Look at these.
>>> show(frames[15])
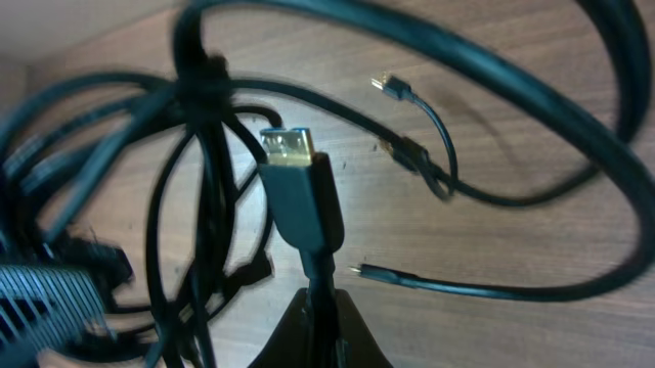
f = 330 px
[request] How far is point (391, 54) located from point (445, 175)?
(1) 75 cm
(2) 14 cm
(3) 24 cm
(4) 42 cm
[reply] (2)
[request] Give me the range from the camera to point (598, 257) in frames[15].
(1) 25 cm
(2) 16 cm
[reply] (1)
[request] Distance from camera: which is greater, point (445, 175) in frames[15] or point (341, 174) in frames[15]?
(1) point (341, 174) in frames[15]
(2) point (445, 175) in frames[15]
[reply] (1)
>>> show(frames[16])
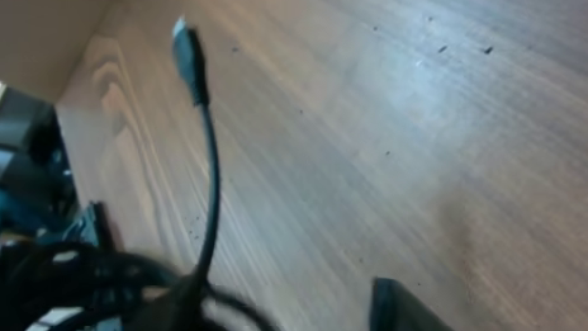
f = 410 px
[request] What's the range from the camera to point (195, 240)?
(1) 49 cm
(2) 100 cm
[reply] (1)
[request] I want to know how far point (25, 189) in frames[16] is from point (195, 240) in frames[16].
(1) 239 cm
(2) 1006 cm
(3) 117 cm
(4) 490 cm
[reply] (1)
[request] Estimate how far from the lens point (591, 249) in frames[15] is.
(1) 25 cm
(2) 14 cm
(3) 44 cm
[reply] (1)
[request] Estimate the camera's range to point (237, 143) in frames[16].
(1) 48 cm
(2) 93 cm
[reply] (1)
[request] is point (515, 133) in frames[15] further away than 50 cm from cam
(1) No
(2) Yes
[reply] (1)
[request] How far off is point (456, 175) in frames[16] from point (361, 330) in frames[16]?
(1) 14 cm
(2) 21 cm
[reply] (1)
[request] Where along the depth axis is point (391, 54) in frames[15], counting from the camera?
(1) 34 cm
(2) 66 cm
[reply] (1)
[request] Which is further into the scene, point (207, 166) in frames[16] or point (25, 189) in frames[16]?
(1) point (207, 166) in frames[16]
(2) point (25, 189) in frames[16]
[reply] (2)
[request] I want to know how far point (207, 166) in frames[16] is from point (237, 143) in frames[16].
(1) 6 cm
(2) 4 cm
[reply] (1)
